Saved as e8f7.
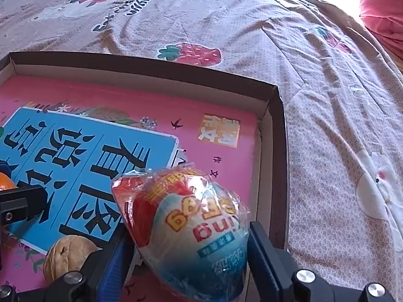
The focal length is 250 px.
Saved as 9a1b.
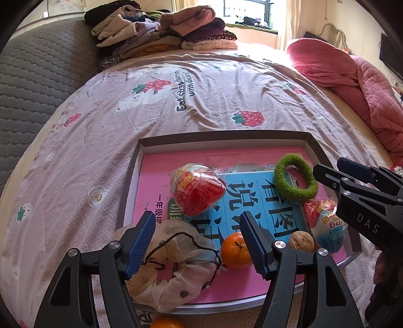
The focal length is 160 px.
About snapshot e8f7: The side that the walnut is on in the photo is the left.
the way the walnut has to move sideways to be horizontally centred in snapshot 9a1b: left.
